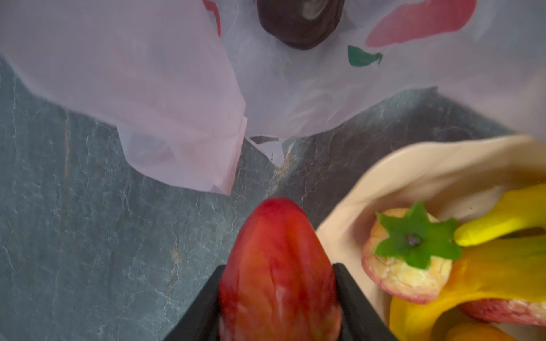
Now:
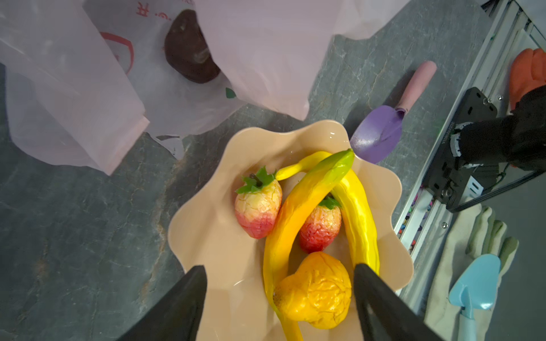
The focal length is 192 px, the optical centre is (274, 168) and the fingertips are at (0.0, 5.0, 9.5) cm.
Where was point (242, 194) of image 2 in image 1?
[384, 255]
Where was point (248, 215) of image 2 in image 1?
[390, 286]
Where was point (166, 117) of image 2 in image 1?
[262, 110]
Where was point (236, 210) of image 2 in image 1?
[367, 267]
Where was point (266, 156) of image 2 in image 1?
[423, 176]
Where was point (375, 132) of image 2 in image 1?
out of view
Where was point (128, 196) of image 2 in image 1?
[232, 203]
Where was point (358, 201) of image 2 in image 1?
out of view
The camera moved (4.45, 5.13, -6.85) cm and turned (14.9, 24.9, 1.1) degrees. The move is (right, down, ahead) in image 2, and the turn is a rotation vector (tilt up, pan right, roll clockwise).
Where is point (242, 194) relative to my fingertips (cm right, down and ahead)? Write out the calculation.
Same point in image 1: (384, 255)
Lens distortion: small
Without the rotation = (384, 255) rotated by (-14.9, -24.9, -1.1) degrees = (301, 304)
Disparity in y = 304 - 194 = 110 px
Pixels from centre = 304 - 168 = 136 px
Depth = (focal length * move down - pixels from centre * move ahead) / disparity = (192 * 5.13 - 136 * (-6.85)) / 110 = (984.96 - (-931.6)) / 110 = 1916.56 / 110 = 17.4 cm
Right of the camera ≈ -2.9 cm
Down from the camera ≈ 2.2 cm
Offset = (right, down, depth) - fingertips = (-2.9, 2.2, 17.4) - (0.0, 5.0, 9.5) = (-2.9, -2.8, 7.9) cm
Is that point where the fingertips would close? no
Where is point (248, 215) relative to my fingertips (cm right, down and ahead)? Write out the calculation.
Same point in image 1: (390, 286)
Lens distortion: small
Without the rotation = (390, 286) rotated by (-14.9, -24.9, -1.1) degrees = (309, 339)
Disparity in y = 339 - 215 = 124 px
Pixels from centre = 339 - 168 = 171 px
Depth = (focal length * move down - pixels from centre * move ahead) / disparity = (192 * 5.13 - 171 * (-6.85)) / 124 = (984.96 - (-1171.35)) / 124 = 2156.31 / 124 = 17.4 cm
Right of the camera ≈ -2.4 cm
Down from the camera ≈ 4.0 cm
Offset = (right, down, depth) - fingertips = (-2.4, 4.0, 17.4) - (0.0, 5.0, 9.5) = (-2.4, -1.0, 7.9) cm
Is that point where the fingertips would close? no
